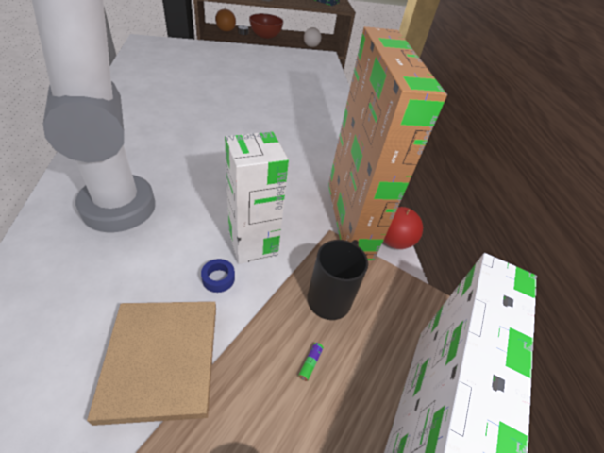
- camera depth of the box at (157, 364) (centimetres): 43
- camera depth of the battery at (310, 361) (centimetres): 46
- camera depth of the surface at (564, 238) (centimetres): 70
- camera depth of the mug at (331, 290) (centimetres): 47
